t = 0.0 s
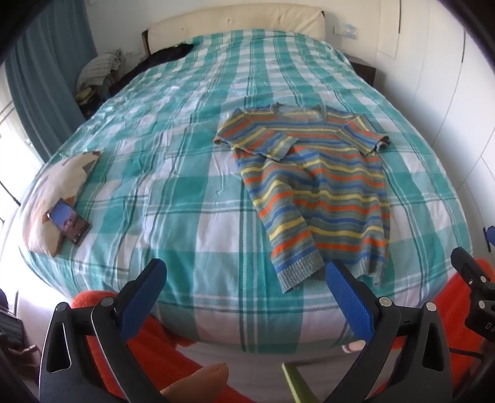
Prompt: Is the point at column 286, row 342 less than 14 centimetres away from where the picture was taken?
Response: No

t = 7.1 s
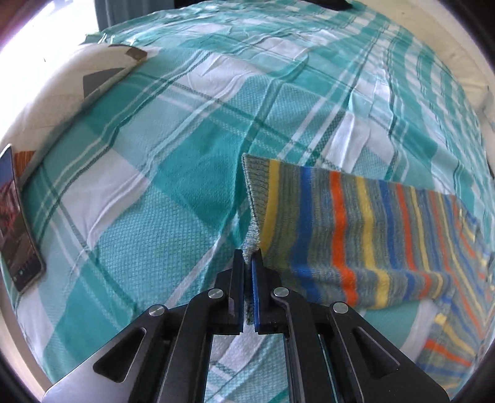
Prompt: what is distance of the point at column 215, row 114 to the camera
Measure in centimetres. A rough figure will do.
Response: 16

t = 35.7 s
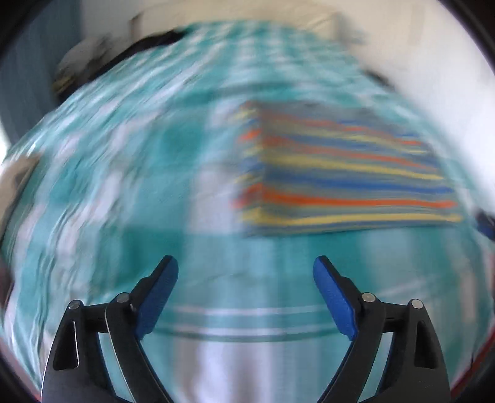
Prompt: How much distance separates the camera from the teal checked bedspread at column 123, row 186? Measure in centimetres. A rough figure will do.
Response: 19

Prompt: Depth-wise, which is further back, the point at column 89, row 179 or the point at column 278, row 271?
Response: point at column 89, row 179

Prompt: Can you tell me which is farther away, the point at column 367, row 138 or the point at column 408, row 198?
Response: point at column 367, row 138

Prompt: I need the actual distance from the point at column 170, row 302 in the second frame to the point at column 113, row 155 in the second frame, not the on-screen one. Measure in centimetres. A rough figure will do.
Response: 14

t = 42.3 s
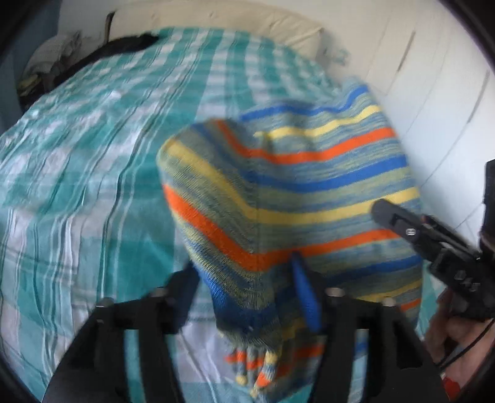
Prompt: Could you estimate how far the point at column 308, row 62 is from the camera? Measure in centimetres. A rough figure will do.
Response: 104

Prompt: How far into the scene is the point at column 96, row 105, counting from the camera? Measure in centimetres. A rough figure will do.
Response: 40

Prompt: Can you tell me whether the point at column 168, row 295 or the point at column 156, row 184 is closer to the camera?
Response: point at column 168, row 295

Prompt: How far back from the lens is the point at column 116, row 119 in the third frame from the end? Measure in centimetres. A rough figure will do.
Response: 16

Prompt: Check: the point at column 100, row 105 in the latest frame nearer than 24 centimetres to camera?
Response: No

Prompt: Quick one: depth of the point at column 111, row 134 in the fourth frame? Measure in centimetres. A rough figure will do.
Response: 31

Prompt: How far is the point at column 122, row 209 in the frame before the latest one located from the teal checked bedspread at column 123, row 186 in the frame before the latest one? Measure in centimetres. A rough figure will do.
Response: 3

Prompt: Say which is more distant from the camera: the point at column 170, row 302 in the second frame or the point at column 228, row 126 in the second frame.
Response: point at column 228, row 126 in the second frame

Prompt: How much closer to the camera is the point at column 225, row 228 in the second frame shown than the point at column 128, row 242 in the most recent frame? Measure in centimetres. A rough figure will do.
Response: 7

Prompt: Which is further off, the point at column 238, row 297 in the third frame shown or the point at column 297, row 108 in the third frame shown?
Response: point at column 297, row 108 in the third frame shown

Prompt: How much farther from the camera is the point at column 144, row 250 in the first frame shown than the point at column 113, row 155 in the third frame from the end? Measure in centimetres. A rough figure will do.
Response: 16

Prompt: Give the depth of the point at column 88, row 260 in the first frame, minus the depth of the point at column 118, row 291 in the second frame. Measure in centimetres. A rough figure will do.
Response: 19

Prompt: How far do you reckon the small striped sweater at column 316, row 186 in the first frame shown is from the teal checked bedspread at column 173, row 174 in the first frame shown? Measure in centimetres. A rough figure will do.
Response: 31

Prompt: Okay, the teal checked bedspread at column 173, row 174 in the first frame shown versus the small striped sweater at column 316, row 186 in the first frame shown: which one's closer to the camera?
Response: small striped sweater

